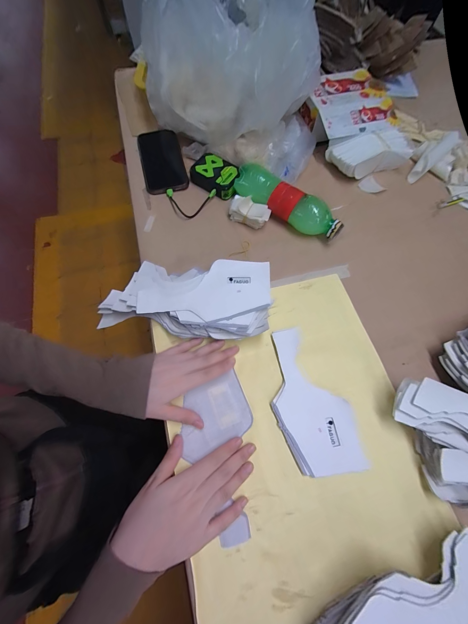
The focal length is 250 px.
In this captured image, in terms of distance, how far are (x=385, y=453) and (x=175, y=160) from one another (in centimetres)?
66.7

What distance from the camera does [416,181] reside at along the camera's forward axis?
495mm

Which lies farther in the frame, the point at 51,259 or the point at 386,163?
the point at 51,259

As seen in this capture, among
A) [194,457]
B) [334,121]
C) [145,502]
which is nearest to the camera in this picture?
[145,502]

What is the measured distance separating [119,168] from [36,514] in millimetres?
1668

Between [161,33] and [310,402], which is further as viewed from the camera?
[161,33]

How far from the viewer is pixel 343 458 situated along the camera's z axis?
1.015ft

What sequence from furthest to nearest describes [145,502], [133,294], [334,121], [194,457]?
[334,121], [133,294], [194,457], [145,502]

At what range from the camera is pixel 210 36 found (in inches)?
13.61

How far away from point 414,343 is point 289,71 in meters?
0.432

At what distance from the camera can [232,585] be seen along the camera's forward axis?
26.6 centimetres

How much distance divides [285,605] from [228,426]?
183 millimetres

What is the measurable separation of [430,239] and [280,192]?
29.0 cm

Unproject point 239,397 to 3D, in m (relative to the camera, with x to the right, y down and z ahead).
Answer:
(0.007, 0.116, 0.336)

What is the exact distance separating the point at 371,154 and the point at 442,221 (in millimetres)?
183

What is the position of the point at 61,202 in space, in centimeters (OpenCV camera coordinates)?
(-108.6, -68.8, 155.2)

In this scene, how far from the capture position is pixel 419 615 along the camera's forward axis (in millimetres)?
228

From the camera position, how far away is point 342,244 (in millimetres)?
436

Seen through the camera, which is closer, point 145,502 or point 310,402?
point 145,502

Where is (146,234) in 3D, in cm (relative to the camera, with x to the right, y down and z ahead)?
(-15.5, -13.7, 43.8)

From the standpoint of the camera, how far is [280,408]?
32.9 cm

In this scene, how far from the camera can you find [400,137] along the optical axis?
1.552 feet

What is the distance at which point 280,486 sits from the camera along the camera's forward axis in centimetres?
30.1
